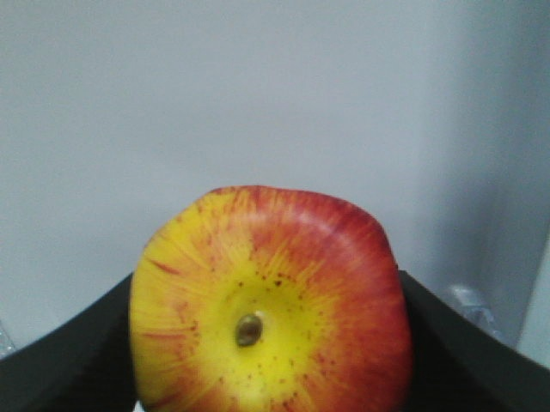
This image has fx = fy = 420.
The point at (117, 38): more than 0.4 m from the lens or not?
no
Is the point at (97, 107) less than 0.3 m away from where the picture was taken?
yes
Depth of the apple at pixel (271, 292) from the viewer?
0.09 m
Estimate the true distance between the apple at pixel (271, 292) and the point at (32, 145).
0.16 m
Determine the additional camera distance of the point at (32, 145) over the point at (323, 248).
0.11 m
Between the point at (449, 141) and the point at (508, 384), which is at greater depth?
the point at (449, 141)
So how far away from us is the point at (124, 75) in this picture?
0.18 m
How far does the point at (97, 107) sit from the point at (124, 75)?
0.02 m
